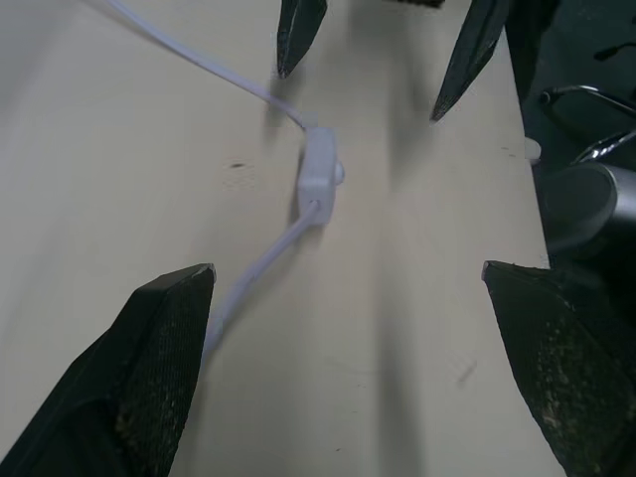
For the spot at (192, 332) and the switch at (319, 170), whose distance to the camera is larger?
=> the switch at (319, 170)
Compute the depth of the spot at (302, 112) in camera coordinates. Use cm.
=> approximately 22.8 cm
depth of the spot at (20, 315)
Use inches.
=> approximately 6.5 in
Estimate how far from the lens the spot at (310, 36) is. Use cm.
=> approximately 18.1 cm
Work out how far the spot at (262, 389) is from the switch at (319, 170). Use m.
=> approximately 0.097 m
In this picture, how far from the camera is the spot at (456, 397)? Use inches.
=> approximately 6.3 in
